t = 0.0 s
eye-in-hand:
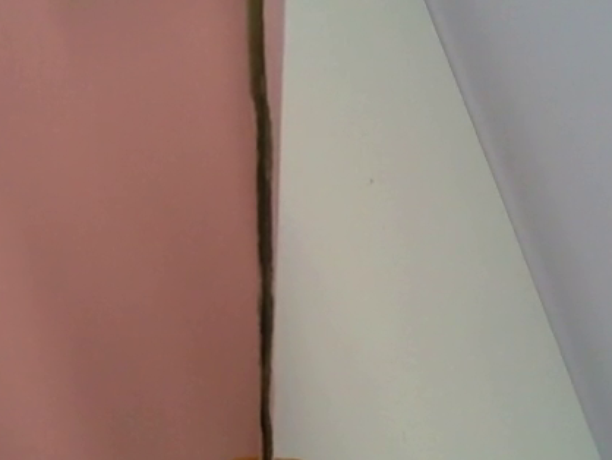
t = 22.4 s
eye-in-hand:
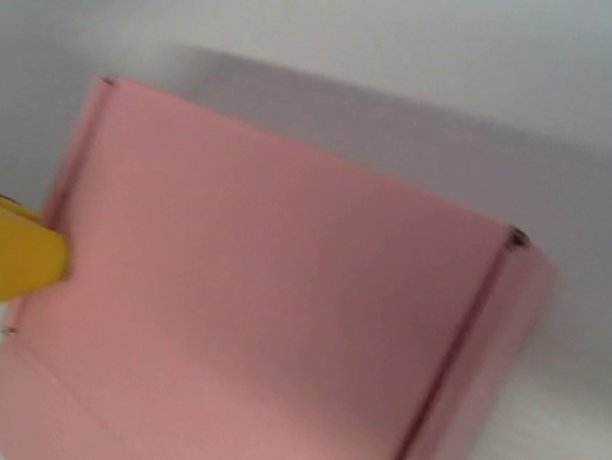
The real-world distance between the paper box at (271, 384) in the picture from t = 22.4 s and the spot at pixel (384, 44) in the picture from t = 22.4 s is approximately 12 centimeters.
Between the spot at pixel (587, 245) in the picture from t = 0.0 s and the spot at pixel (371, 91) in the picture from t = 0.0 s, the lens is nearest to the spot at pixel (371, 91) in the picture from t = 0.0 s.
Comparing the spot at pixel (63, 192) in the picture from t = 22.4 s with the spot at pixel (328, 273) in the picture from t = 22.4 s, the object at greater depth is the spot at pixel (63, 192) in the picture from t = 22.4 s.
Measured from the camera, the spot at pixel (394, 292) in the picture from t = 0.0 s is 36 centimeters away.
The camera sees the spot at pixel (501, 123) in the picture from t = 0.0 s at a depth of 54 centimeters.
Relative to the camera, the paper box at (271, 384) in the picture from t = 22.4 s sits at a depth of 14 centimeters.
